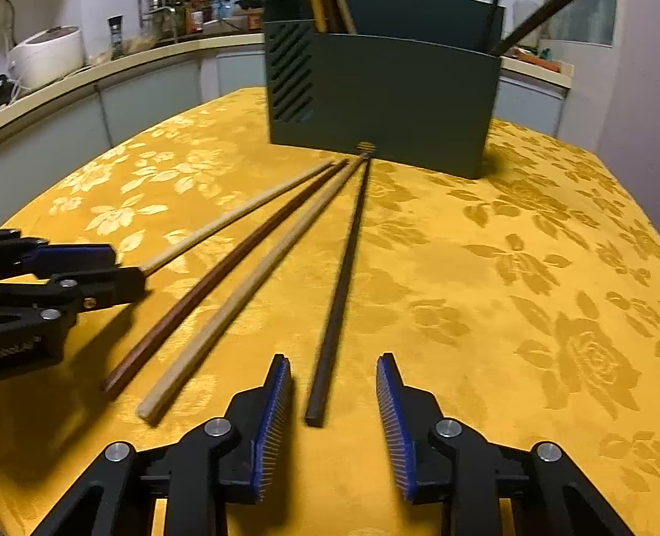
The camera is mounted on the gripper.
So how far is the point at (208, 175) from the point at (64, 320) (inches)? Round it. 8 in
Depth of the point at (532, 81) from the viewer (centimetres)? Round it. 71 cm
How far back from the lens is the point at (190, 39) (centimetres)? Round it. 108 cm
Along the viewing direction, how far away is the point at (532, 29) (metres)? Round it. 0.17 m
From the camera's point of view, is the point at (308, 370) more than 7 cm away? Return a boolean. True
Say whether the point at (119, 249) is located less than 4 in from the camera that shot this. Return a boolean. False
